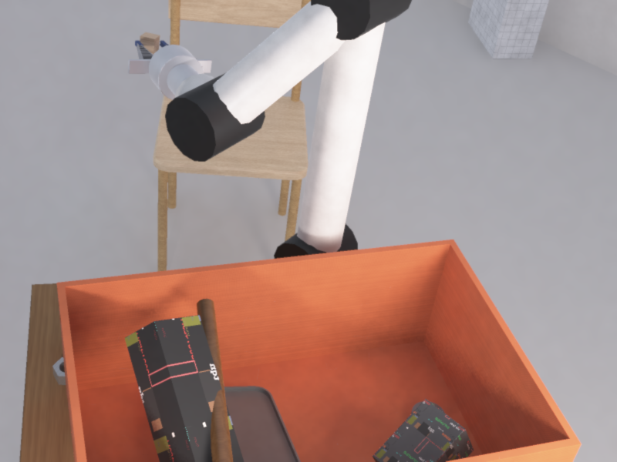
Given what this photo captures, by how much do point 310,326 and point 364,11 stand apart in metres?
0.53

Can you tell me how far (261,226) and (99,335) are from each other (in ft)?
5.83

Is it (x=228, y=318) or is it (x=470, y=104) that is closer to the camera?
(x=228, y=318)

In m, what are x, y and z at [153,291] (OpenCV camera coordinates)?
(-0.221, 0.086, 1.289)

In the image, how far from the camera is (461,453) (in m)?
1.25

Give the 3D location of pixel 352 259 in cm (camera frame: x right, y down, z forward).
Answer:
(6.7, 4.2, 136.2)

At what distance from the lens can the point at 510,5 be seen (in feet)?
13.31

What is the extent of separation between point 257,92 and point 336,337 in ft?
1.50

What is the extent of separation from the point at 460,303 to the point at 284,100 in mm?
1582

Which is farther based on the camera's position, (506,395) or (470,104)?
(470,104)

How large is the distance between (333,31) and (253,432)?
1.910 ft

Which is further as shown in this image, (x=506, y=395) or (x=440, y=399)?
(x=440, y=399)

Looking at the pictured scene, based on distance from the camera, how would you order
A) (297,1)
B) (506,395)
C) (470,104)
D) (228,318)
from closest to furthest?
1. (506,395)
2. (228,318)
3. (297,1)
4. (470,104)

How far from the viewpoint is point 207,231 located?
9.934 feet

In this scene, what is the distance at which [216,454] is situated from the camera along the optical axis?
3.599ft

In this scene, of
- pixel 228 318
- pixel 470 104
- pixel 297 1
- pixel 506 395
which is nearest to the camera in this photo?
pixel 506 395

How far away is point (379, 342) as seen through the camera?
1507mm

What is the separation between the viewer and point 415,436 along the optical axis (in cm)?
123.8

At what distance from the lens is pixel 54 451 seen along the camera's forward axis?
4.230 feet

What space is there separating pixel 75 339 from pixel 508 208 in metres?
2.29

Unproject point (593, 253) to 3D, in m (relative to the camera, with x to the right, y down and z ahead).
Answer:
(0.997, 0.080, 3.163)

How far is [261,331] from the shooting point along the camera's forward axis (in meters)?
1.41

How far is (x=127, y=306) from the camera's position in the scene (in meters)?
1.29
